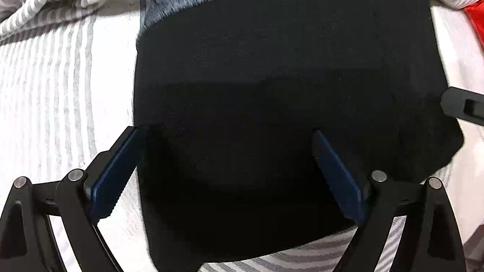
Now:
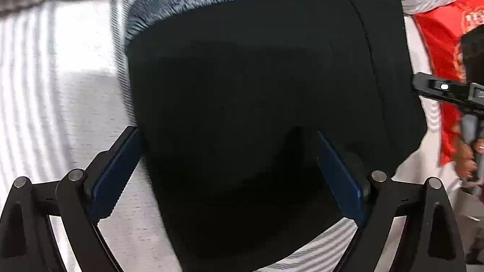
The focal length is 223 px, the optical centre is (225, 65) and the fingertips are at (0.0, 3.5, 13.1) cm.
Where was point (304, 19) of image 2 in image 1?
[297, 13]
